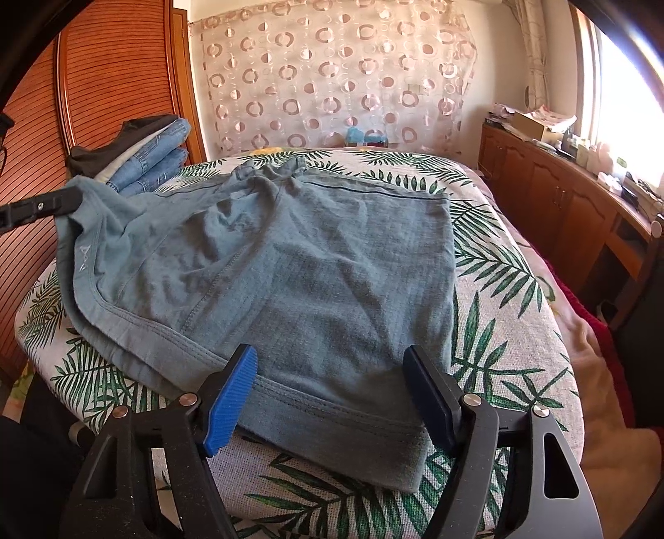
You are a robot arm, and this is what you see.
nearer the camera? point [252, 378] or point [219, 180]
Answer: point [252, 378]
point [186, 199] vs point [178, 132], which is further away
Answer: point [178, 132]
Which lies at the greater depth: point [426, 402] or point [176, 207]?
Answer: point [176, 207]
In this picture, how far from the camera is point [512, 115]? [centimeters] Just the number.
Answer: 115.9
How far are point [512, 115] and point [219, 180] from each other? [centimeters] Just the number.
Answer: 190.6
